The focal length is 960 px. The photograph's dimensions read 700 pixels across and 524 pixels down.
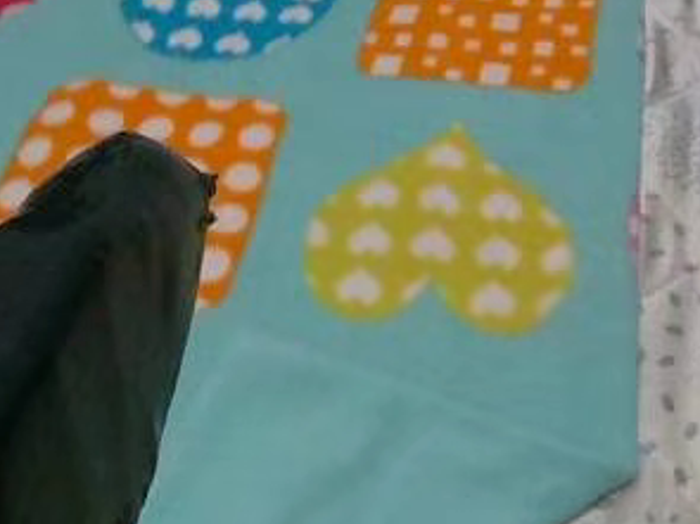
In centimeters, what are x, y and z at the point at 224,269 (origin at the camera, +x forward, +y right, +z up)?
(45.7, -5.7, -0.2)

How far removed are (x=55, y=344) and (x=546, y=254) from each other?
0.397 metres

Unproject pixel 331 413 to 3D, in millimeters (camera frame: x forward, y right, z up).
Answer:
(410, -7, -62)

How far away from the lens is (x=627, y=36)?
53.2cm

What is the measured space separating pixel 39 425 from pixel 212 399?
0.357 m

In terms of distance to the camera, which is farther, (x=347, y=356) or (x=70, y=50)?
(x=70, y=50)

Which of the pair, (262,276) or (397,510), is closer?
(397,510)

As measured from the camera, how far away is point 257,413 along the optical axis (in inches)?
16.23

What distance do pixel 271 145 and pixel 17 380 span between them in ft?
1.454

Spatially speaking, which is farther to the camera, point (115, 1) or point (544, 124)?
point (115, 1)

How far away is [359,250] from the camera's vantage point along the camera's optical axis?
1.502ft

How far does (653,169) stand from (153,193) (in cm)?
42.9

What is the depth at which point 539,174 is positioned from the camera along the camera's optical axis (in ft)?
1.565

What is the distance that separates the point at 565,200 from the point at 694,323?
0.086 m

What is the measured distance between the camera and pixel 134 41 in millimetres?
556

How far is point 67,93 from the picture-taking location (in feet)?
1.750

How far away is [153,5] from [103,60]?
0.052 meters

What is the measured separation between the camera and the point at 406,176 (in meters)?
0.482

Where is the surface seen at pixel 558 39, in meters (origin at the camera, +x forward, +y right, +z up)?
(0.535, 0.120, 0.128)

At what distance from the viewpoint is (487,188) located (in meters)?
0.474

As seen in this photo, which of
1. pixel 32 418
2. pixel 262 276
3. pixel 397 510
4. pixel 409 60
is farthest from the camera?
pixel 409 60

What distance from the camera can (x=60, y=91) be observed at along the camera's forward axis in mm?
535

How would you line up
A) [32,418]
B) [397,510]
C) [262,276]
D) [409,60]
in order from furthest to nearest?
[409,60] > [262,276] > [397,510] > [32,418]
